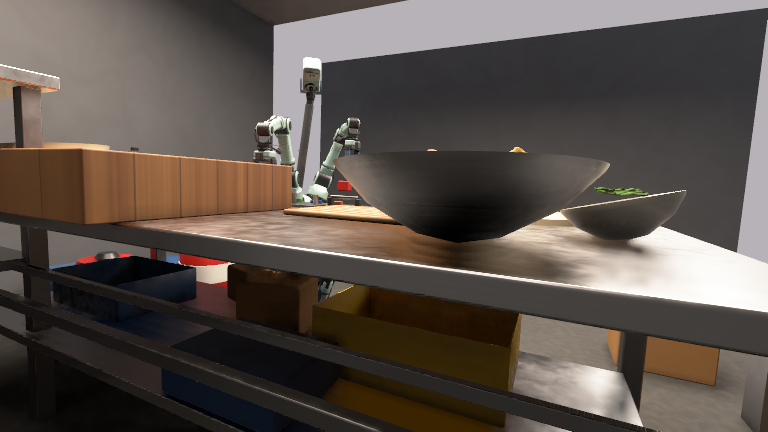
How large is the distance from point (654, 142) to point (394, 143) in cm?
382.0

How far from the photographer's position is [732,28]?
4.458 metres

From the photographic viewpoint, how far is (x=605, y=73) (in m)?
5.047

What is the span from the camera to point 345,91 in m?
6.811

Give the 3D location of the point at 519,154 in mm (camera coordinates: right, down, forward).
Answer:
(185, -84, 493)

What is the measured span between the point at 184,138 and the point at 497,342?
13.294ft

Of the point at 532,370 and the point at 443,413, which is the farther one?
the point at 532,370

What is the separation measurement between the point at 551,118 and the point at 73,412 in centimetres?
586.7

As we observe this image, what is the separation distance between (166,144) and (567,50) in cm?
542.2

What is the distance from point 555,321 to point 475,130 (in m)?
3.806

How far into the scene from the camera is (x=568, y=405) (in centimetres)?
105.9

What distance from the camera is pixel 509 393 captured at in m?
0.617

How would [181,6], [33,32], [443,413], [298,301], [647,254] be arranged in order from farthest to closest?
1. [181,6]
2. [33,32]
3. [298,301]
4. [443,413]
5. [647,254]

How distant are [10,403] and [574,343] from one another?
2955mm

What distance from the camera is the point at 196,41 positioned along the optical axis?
412.0 cm

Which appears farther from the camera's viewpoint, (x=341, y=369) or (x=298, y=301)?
(x=298, y=301)

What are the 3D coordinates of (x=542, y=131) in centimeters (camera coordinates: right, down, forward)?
(238.6, -127.2, 543.4)

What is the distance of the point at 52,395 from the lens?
1466 mm

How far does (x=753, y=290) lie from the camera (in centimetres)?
46.7

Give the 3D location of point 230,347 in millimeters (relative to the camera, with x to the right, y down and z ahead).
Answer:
(-452, 387, 1062)

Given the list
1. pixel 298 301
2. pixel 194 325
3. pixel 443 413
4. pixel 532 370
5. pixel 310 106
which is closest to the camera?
pixel 443 413

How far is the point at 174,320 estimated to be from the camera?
5.133ft

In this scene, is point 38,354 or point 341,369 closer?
point 341,369
